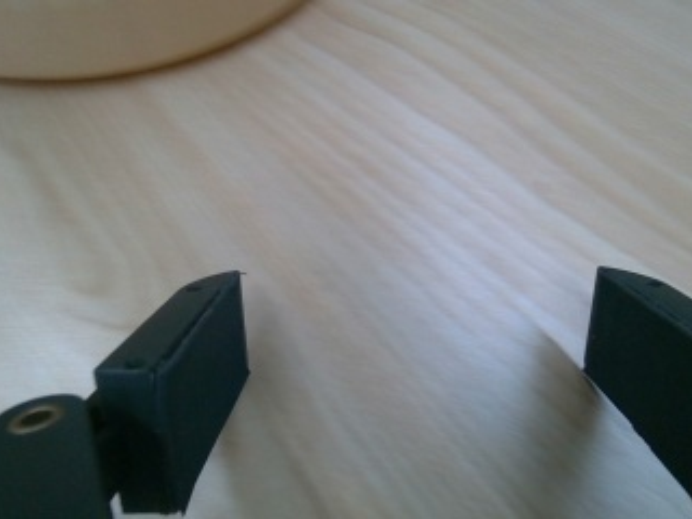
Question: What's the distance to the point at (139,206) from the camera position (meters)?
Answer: Approx. 0.127 meters

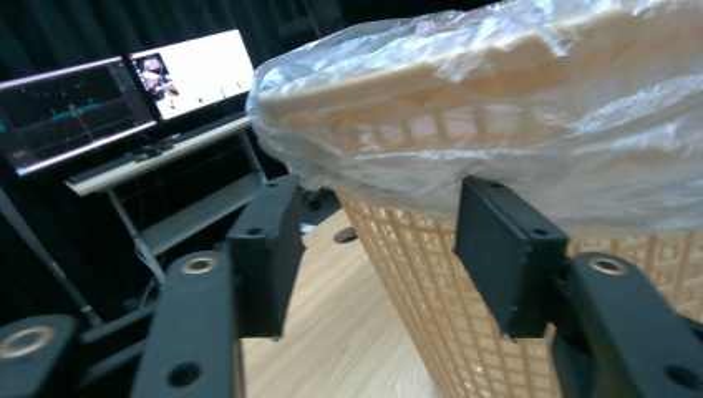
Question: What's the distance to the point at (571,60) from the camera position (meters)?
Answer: Approx. 0.084 meters

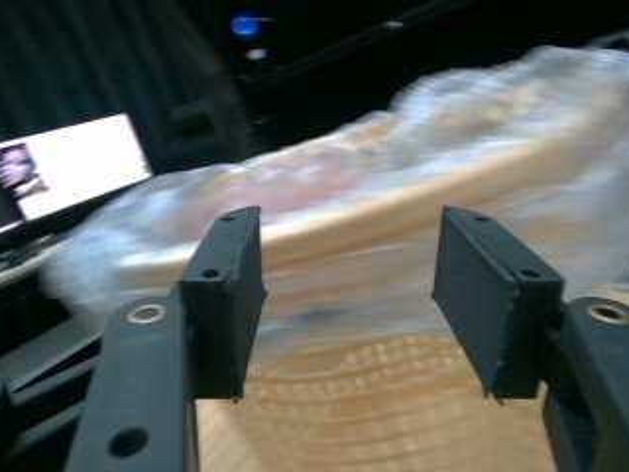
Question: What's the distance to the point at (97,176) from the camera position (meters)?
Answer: Approx. 1.964 meters

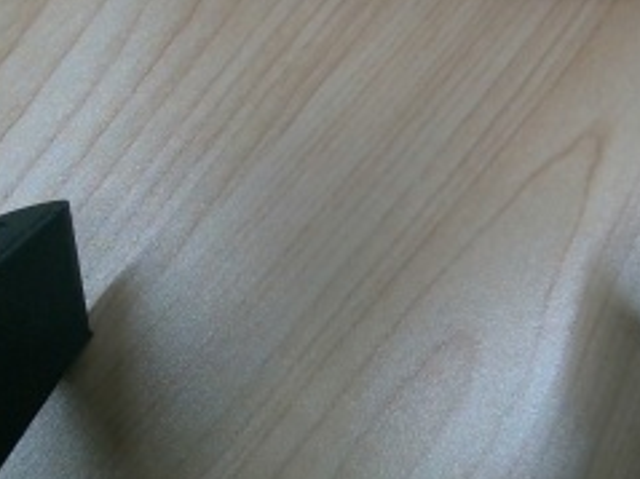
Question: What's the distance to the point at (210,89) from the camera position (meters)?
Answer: Approx. 0.110 meters

